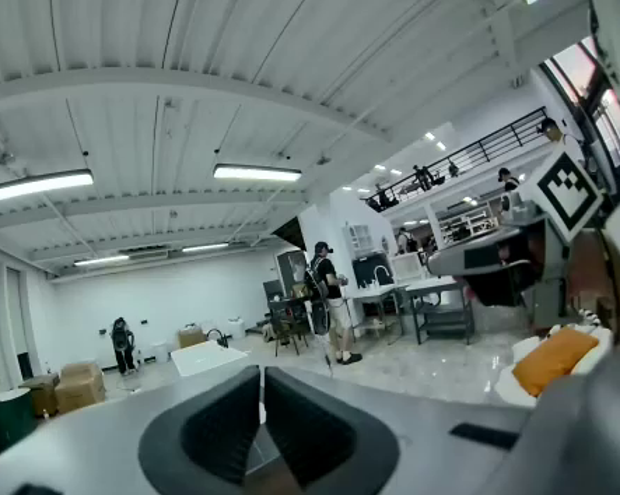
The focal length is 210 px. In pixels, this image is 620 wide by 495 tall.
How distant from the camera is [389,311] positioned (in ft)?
12.300

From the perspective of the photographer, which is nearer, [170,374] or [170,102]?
[170,102]

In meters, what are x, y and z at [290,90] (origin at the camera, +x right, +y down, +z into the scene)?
(-0.124, -1.531, 1.820)

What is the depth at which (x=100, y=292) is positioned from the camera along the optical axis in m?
3.390

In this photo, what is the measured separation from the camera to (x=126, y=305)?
3.743 meters

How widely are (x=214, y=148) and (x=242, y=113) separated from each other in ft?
1.953

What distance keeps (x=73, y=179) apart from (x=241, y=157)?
1972 mm

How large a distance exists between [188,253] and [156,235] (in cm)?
110.9

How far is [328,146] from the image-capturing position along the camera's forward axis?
287.8cm

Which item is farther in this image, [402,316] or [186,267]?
[186,267]

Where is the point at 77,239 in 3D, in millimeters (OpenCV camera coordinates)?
(-4399, -247, 2573)

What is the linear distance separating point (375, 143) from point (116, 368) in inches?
288.77

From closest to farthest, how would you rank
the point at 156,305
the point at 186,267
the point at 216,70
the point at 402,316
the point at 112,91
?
1. the point at 112,91
2. the point at 216,70
3. the point at 402,316
4. the point at 156,305
5. the point at 186,267

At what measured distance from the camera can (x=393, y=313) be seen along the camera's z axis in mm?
3651

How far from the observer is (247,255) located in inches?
241.48

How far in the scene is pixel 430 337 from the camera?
2875 millimetres

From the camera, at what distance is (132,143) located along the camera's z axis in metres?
1.553

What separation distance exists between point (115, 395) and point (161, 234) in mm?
3433

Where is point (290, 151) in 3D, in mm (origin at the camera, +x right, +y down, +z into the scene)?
(-239, -1361, 2884)

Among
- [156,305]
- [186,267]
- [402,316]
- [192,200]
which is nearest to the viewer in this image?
[192,200]

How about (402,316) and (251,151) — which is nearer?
(251,151)

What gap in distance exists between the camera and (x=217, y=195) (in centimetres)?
322.7

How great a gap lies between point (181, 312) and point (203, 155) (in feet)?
13.466
